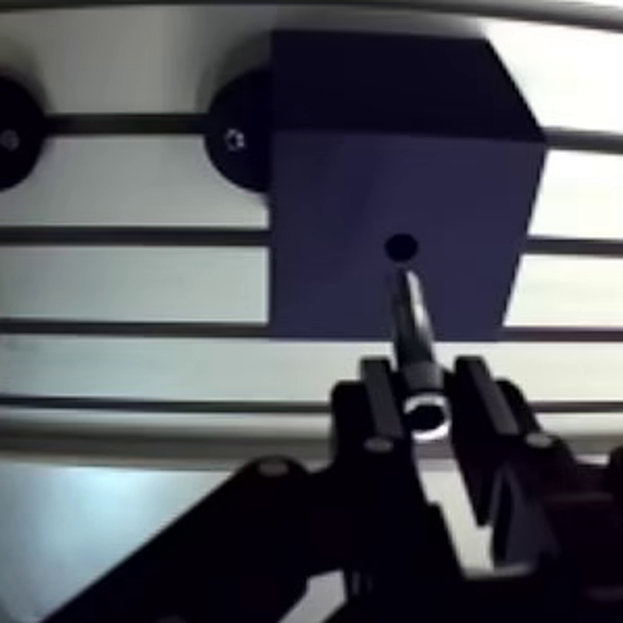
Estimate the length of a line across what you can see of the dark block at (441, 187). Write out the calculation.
Actual size ≈ 7.3 cm
Opposite edges: (272, 184), (536, 189)
Size in pixels = sqrt((536 - 272)^2 + (189 - 184)^2) = 264 px
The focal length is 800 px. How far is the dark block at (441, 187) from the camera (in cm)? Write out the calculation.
Distance = focal length * actual size / size in pixels = 800 * 7.3 / 264 = 22.1 cm
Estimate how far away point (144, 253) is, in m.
0.32
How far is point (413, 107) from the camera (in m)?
0.21
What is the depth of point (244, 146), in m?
0.27
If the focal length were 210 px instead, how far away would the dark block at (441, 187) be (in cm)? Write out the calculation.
Distance = focal length * actual size / size in pixels = 210 * 7.3 / 264 = 5.8 cm
